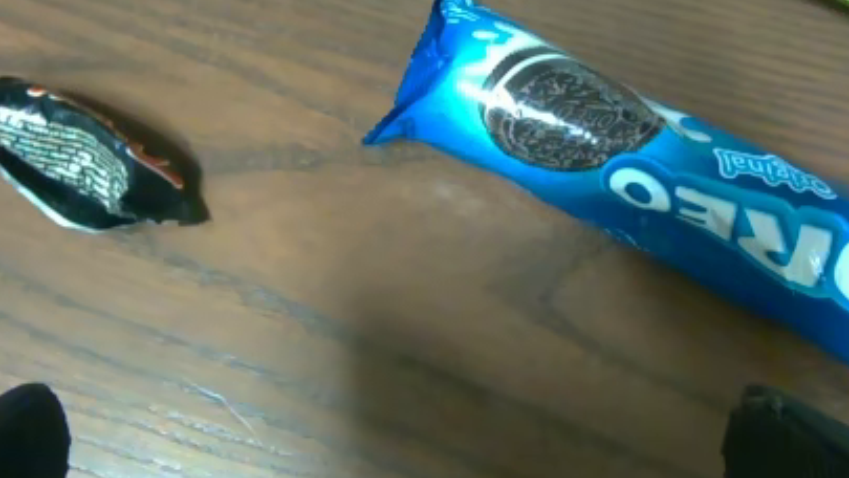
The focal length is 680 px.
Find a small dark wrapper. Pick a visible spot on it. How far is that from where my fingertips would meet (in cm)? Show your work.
Where the fingertips would meet: pixel (390, 439), depth ≈ 9.5 cm
Small dark wrapper: pixel (107, 185), depth ≈ 18.8 cm
Forward = object depth − fingertip depth = 18.8 − 9.5 = 9.3 cm
Right of the fingertips ≈ -7.9 cm
Down from the fingertips ≈ -3.6 cm
Straight-line distance = √(forward² + right² + down²) = √(9.3² + (-7.9)² + (-3.6)²) = 12.7 cm
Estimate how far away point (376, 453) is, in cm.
18.8
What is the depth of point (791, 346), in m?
0.198
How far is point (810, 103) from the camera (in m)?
0.228
